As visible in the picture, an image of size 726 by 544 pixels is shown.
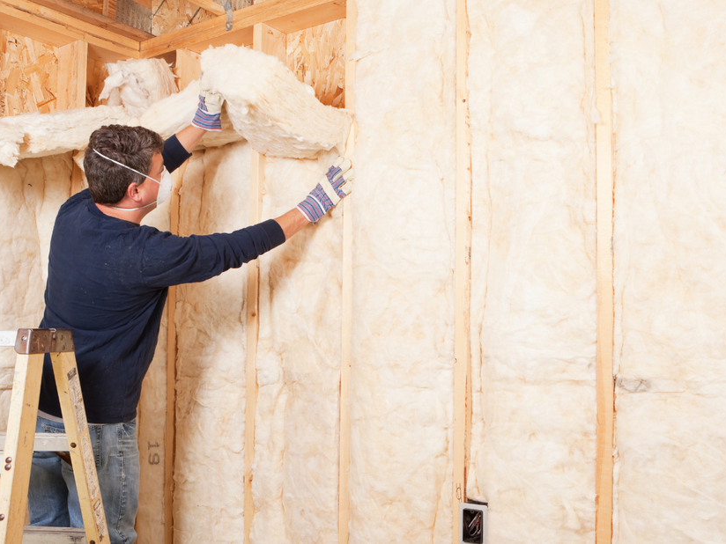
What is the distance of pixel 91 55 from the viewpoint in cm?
305

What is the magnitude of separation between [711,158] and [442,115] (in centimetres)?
81

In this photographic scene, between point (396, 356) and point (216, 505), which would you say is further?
point (216, 505)

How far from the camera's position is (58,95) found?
291 centimetres

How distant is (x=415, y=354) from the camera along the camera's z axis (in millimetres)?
2037

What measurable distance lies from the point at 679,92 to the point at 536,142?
41 cm

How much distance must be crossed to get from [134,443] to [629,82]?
2.02 m

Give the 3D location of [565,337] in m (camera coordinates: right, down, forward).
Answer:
(0.62, 0.20, 1.84)

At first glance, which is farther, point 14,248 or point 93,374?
point 14,248

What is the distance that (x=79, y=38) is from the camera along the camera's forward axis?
286cm

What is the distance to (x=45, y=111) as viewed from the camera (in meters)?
2.85

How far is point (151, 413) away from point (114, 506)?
2.53ft

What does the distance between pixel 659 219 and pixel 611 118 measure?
0.34m

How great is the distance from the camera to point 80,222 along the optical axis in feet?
6.39

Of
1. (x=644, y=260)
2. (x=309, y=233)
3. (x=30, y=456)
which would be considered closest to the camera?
(x=30, y=456)

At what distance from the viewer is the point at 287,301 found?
244cm

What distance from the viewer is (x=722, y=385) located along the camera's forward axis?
168 centimetres

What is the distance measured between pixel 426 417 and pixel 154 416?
4.61 ft

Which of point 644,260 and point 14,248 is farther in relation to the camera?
point 14,248

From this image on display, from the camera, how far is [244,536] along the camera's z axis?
99.4 inches

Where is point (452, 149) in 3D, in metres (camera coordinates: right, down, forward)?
(0.30, -0.42, 2.03)

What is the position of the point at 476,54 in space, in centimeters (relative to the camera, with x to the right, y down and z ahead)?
(38, -73, 202)

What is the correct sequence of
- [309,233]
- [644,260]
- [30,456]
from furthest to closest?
[309,233], [644,260], [30,456]
